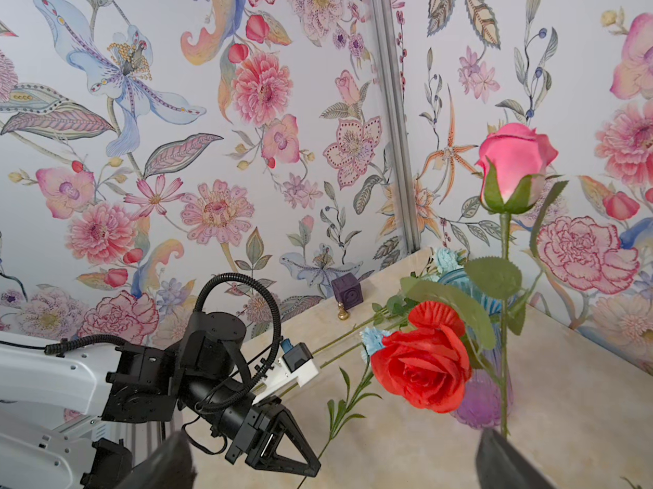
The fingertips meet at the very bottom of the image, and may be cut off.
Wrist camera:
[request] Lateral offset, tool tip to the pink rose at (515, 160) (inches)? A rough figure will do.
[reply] Roughly 5 inches right for the pink rose at (515, 160).
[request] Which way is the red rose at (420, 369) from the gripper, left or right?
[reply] Right, no doubt.
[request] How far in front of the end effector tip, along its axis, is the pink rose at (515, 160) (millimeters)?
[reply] The pink rose at (515, 160) is 186 millimeters ahead.
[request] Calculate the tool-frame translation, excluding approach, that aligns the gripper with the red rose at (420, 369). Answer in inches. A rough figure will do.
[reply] The alignment correction needed for the red rose at (420, 369) in the gripper's frame is 3 inches right and 5 inches down.
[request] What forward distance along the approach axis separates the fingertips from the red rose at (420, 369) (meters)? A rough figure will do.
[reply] Approx. 0.16 meters.
